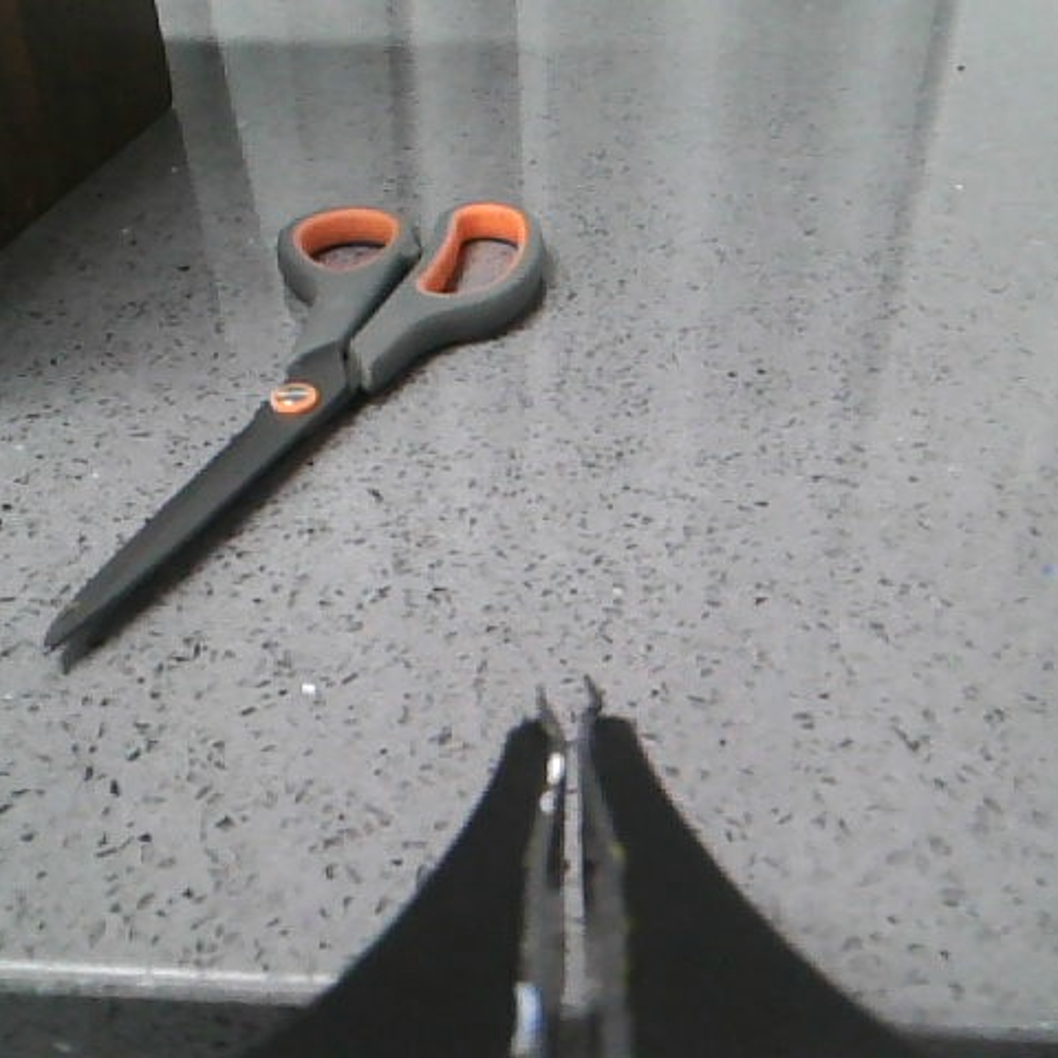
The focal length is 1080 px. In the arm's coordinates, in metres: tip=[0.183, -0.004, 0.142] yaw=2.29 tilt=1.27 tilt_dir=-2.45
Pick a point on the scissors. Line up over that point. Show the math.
Scissors: at (329, 331)
Where the gripper would land: (558, 1037)
Error right in the image ≈ -0.058 m
Error up in the image ≈ 0.175 m
Image right, in the arm's axes = (cos(yaw), sin(yaw)) = (cos(2.29), sin(2.29)) = (-0.659, 0.752)
Image up, in the arm's axes = (-sin(yaw), cos(yaw)) = (-0.752, -0.659)
Move = error right × image right + error up × image up = -0.058 × (-0.659, 0.752) + 0.175 × (-0.752, -0.659) = (-0.093, -0.159) m
Goal = tip + move = (0.183, -0.004) + (-0.093, -0.159) = (0.090, -0.163) m
Distance to move = √((-0.093)² + (-0.159)²) = 0.184 m
Lined up to begin with (within 0.02 m)? 0.184 ≥ 0.02, so no
